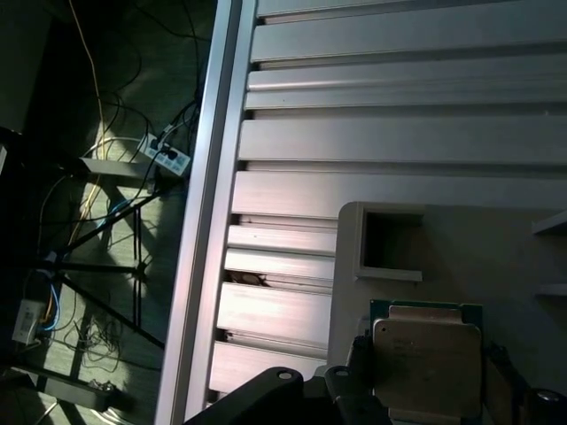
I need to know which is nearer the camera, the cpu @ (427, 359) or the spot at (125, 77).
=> The cpu @ (427, 359)
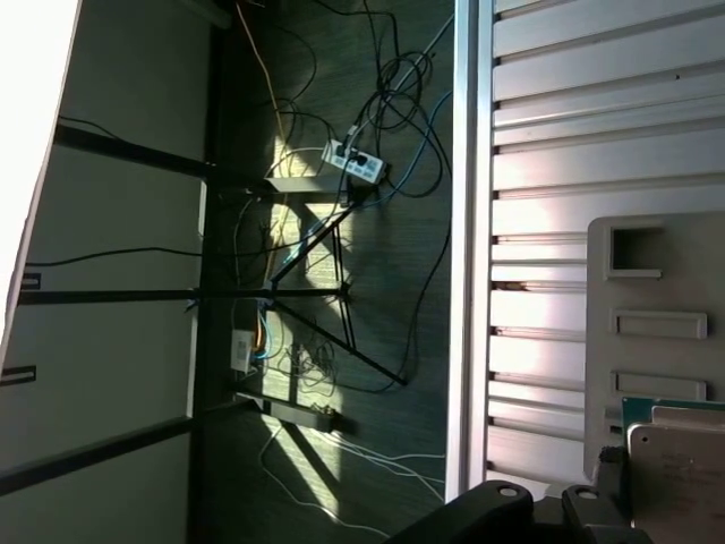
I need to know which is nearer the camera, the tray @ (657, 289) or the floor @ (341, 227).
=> The tray
